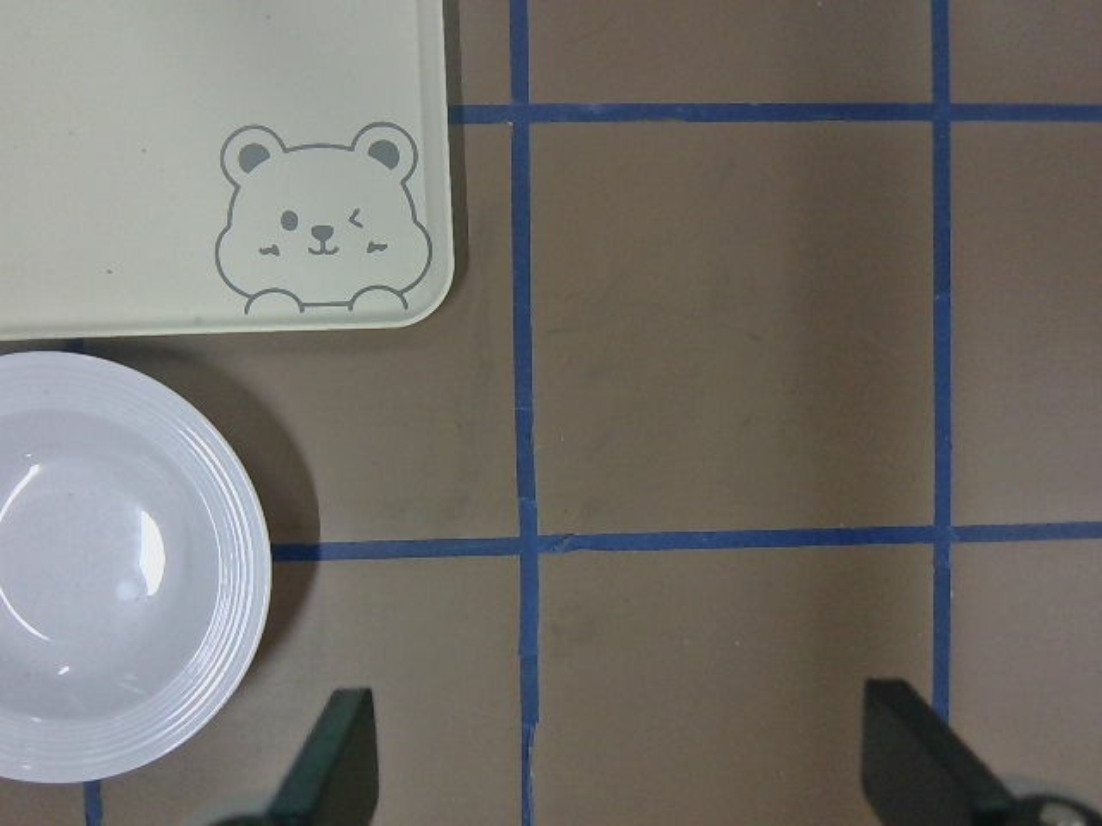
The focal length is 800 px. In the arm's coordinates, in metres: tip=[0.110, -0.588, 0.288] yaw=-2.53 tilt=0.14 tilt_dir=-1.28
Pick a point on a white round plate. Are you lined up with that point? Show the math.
White round plate: at (135, 558)
Going straight down, the gripper lands at: (555, 527)
Gap right in the picture: about -0.231 m
Gap up in the picture: about -0.009 m
Picture right, in the arm's axes = (cos(yaw), sin(yaw)) = (cos(-2.53), sin(-2.53)) = (-0.819, -0.574)
Picture up, in the arm's axes = (-sin(yaw), cos(yaw)) = (0.574, -0.819)
Move = gap right * picture right + gap up * picture up = -0.231 * (-0.819, -0.574) + (-0.009) * (0.574, -0.819) = (0.184, 0.140) m
Goal = tip + move = (0.110, -0.588) + (0.184, 0.140) = (0.294, -0.448) m
Length of the move = sqrt(0.184^2 + 0.140^2) = 0.231 m
Lined up (within 0.02 m)? 0.231 >= 0.02, so no
